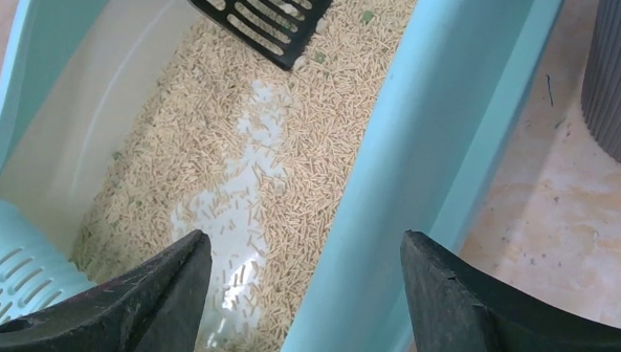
Q1. Along the viewing direction, how far away is the spot at pixel (598, 112)?
1: 10.1 in 2: 5.6 in
A1. 1

Q2. The spot at pixel (598, 112) to the spot at pixel (599, 80), how far?
1: 1.1 in 2: 1.6 in
A2. 1

Q3. Determine whether the spot at pixel (294, 270) is positioned farther from the camera than the spot at pixel (181, 180).
1: Yes 2: No
A3. 2

Q4. Is the spot at pixel (599, 80) less than 6 in from the camera?
1: Yes 2: No
A4. 2

Q5. What's the range from the camera to the spot at pixel (224, 0)?
1: 103.6 in 2: 26.6 in 3: 52.5 in 4: 13.5 in
A5. 4

